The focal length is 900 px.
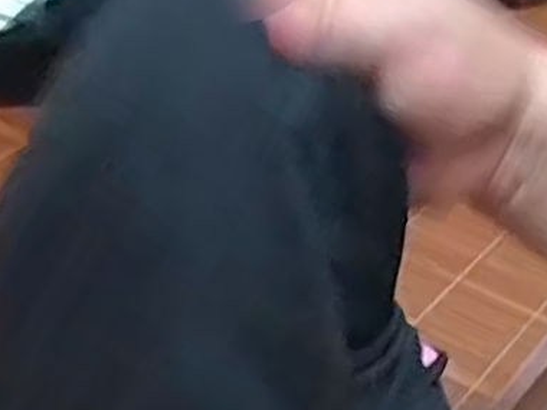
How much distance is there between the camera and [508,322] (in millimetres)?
574

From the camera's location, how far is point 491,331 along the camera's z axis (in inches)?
22.54

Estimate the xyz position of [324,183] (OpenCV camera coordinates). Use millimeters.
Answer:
(15, -6, 253)

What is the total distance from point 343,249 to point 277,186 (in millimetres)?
28

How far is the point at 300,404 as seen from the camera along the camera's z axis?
0.907 ft

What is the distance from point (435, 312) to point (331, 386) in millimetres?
311

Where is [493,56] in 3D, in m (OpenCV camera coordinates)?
(0.066, -0.045, 0.265)

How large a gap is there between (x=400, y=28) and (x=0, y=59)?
59.0 centimetres

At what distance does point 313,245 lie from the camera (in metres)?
0.255

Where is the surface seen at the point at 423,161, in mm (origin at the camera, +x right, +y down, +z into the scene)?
(47, -14, 281)

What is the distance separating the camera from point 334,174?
0.834ft

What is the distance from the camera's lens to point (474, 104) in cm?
26.0

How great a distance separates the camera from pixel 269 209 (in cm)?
25.5

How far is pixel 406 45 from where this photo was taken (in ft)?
0.841

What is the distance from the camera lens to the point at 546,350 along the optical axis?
0.522 m

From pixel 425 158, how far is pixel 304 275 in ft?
0.183
